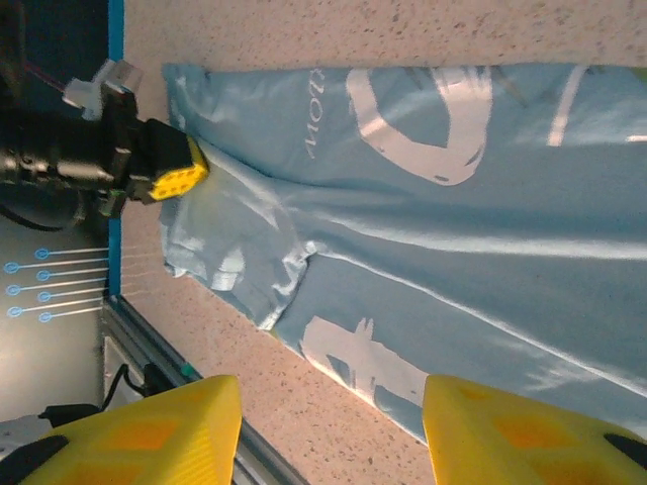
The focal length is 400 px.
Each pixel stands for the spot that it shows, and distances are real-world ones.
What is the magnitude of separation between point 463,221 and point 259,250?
186 mm

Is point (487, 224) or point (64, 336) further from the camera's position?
point (64, 336)

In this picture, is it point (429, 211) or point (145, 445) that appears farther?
point (429, 211)

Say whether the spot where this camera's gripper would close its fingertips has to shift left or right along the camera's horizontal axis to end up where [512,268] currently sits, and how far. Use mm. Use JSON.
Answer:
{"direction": "right", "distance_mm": 93}

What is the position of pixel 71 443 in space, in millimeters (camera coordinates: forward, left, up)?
(62, 40, -31)

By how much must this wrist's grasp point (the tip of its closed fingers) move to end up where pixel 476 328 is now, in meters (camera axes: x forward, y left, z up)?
(0.121, -0.081, -0.010)

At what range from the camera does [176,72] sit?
0.390 metres

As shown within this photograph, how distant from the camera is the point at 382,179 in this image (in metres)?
0.244

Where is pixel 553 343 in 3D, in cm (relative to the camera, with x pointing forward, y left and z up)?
(18.8, -10.9, -4.6)

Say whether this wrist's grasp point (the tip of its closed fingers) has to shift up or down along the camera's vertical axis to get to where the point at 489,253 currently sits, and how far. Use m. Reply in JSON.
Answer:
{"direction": "up", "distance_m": 0.031}

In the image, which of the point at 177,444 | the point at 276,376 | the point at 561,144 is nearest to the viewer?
the point at 177,444

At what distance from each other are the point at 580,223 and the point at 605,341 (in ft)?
0.173

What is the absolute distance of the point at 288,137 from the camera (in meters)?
0.306

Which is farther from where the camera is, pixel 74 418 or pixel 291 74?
pixel 74 418

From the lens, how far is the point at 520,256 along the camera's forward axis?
195mm

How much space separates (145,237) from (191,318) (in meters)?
0.154

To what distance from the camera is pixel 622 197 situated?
0.164 metres

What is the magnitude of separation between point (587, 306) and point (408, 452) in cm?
14.5

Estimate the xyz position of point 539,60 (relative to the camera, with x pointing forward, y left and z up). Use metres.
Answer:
(0.183, -0.100, 0.087)

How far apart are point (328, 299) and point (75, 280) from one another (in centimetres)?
55.4

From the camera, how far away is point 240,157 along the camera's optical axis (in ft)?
1.141

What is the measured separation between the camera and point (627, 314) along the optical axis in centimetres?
16.6

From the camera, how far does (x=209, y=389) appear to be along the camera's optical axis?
0.081 m

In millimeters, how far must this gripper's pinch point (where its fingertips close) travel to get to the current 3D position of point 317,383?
231

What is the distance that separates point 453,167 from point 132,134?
0.811ft

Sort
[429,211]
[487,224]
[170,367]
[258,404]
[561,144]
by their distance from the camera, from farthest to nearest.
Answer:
1. [170,367]
2. [258,404]
3. [429,211]
4. [487,224]
5. [561,144]

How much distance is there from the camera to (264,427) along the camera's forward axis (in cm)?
36.9
